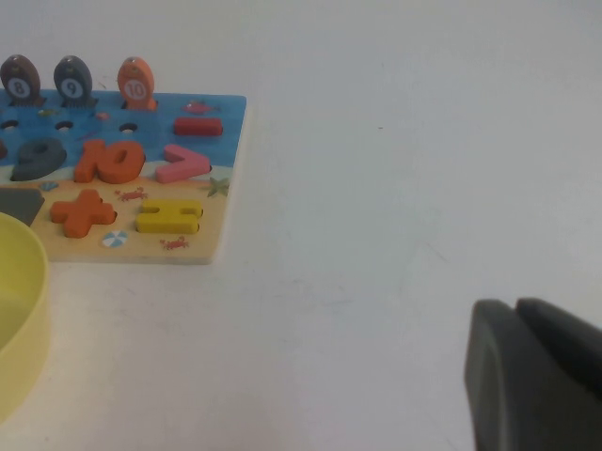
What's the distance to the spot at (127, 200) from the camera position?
~0.365 m
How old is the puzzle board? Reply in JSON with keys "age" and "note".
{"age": null, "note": "can't tell from the photo"}
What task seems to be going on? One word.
Puzzle
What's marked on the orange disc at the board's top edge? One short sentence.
It has the number 10 on it.
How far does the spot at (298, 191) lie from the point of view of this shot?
~0.375 m
